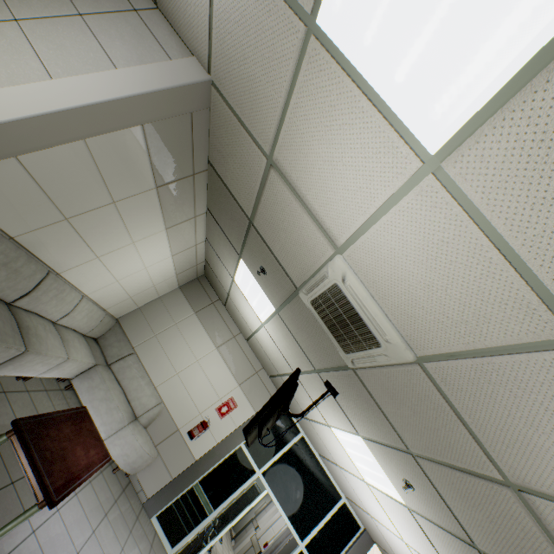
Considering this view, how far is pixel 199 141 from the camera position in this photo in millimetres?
3139

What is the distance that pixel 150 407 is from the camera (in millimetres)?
5590

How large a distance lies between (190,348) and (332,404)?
12.2ft

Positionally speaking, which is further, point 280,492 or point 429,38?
point 280,492

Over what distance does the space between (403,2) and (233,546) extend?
14957mm

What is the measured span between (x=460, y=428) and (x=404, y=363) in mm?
559

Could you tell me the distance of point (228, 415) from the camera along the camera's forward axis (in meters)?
6.12

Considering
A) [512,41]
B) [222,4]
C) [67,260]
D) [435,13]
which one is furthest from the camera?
[67,260]

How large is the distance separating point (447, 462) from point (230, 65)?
3.79 m

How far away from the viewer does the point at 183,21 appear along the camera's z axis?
96.2 inches

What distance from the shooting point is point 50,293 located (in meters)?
3.56

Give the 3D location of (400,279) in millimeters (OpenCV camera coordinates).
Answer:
(816, 14, 1832)

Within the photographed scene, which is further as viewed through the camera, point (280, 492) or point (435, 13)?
point (280, 492)

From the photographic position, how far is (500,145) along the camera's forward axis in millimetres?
1088

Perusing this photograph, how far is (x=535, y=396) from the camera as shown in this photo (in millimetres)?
1460

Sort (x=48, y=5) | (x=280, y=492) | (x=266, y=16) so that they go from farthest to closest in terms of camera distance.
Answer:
(x=280, y=492)
(x=48, y=5)
(x=266, y=16)

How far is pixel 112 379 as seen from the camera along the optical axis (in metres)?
5.29

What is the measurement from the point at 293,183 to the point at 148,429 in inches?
231

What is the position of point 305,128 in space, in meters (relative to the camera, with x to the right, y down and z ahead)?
(0.20, -1.01, 1.88)

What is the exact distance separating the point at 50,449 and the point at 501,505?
3.83 meters

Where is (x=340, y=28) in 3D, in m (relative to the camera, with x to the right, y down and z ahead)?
(0.32, -1.23, 1.37)

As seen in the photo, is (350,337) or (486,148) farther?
(350,337)

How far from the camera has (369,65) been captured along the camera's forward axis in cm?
135
